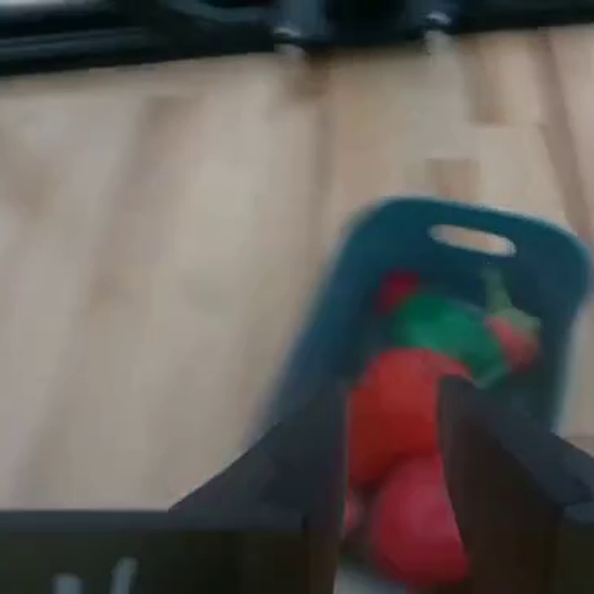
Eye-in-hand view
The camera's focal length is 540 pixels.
- which way in the cam pic up or down so the jaws face the red tomato near (395, 395)
A) down
B) up
- A)
- Where along the depth axis is the red tomato near (395, 395), counting from the camera?
A) 27.9 cm
B) 18.2 cm
- B)
